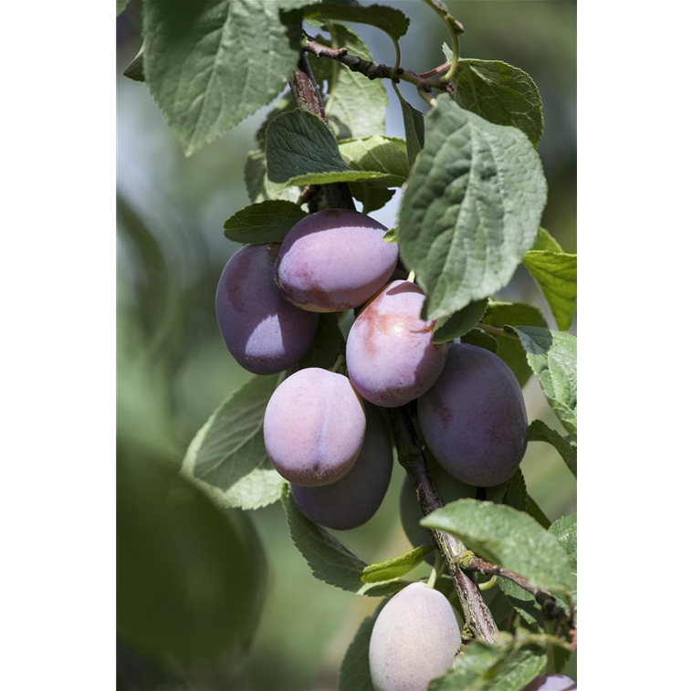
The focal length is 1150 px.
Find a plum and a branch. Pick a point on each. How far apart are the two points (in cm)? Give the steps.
Plum: at (475, 418), depth ≈ 41.7 cm
Branch: at (442, 539), depth ≈ 41.6 cm
Difference across the image ≈ 4.6 cm
Depth difference = 41.7 - 41.6 = 0.1 cm
Total distance = √(difference across the image² + depth difference²) = √(4.6² + 0.1²) = 4.6 cm
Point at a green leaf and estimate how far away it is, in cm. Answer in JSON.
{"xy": [468, 208], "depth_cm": 36.5}
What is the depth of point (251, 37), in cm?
37.1
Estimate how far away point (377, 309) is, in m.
0.415
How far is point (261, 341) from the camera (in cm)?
44.5
